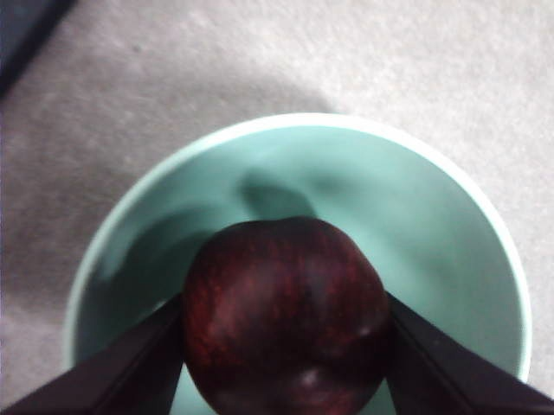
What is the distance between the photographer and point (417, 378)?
0.297ft

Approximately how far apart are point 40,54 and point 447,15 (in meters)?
0.160

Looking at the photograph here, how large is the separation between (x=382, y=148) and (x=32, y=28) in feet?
0.435

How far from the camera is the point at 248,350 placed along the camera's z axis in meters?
0.092

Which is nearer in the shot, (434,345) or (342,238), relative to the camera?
(434,345)

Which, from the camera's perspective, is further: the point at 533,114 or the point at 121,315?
the point at 533,114

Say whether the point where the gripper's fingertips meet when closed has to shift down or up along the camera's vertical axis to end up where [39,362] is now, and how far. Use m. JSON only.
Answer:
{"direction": "down", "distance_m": 0.030}

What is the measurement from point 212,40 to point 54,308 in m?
0.120

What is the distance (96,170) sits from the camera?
0.150 m

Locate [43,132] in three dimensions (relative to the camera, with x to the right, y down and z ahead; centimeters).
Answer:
(-9.0, -2.8, 14.8)

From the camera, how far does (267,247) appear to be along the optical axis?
0.103m

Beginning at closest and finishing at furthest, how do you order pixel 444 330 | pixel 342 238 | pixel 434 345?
pixel 434 345
pixel 342 238
pixel 444 330

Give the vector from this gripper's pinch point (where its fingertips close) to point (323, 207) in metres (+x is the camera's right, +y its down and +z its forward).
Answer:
(0.014, -0.030, 0.029)

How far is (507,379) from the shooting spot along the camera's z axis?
2.91 inches

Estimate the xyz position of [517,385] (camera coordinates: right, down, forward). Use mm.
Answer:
(43, 33, 72)

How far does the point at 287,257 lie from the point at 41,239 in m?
0.105

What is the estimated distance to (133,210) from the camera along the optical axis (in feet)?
0.326

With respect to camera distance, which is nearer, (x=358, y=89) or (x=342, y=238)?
(x=342, y=238)

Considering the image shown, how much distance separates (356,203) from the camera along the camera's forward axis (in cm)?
14.6

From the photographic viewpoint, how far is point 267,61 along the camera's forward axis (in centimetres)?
15.5

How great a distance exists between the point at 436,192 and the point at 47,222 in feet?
0.455

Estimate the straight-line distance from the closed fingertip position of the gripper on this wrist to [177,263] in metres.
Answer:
0.045

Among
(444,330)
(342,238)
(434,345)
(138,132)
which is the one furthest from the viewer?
(138,132)

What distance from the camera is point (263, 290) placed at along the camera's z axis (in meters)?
0.095

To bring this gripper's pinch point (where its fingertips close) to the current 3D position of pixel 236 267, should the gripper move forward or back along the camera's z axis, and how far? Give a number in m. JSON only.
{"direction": "back", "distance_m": 0.023}

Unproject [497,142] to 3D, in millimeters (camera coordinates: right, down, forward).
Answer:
(90, -28, 166)
